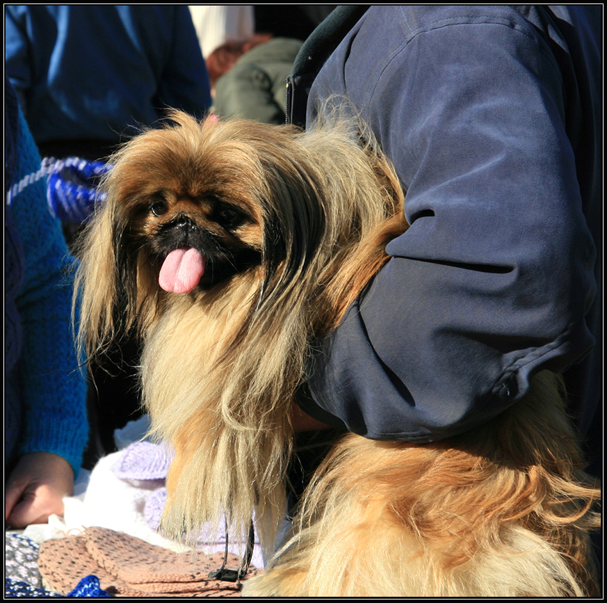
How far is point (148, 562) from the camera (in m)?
1.498
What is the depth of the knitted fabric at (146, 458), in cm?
165.3
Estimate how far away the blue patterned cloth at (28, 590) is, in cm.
146.1
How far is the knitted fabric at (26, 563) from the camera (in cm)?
152.4
